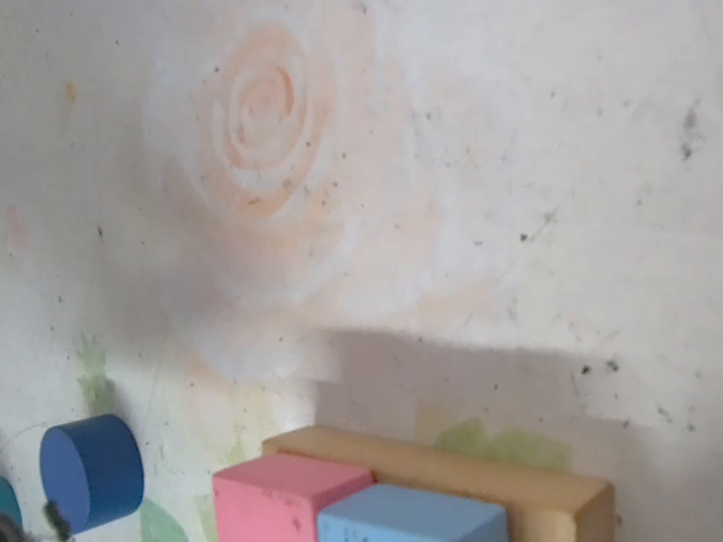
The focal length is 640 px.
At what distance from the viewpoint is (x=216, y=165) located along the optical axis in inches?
6.74

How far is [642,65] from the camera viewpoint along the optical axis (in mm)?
93

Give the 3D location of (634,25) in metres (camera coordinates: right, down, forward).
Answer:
(0.041, -0.034, 0.093)

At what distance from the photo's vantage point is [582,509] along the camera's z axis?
3.57 inches

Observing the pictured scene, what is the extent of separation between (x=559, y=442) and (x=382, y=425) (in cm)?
4.2

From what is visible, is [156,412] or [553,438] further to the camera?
[156,412]

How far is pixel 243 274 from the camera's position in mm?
166

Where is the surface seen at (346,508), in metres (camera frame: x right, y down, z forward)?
(-0.002, 0.036, 0.105)

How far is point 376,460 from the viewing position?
0.12m

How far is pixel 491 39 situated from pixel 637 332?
53 millimetres

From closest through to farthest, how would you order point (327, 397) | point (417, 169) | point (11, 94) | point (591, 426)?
point (591, 426), point (417, 169), point (327, 397), point (11, 94)

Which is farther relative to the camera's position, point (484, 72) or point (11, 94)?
point (11, 94)

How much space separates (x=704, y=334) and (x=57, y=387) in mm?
217

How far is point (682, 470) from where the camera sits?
0.09 meters

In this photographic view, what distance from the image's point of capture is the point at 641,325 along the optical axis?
0.09m

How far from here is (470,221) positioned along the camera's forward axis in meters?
0.12

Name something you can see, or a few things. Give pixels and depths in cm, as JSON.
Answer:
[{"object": "dark blue cylinder", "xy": [92, 470], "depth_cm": 20.0}]
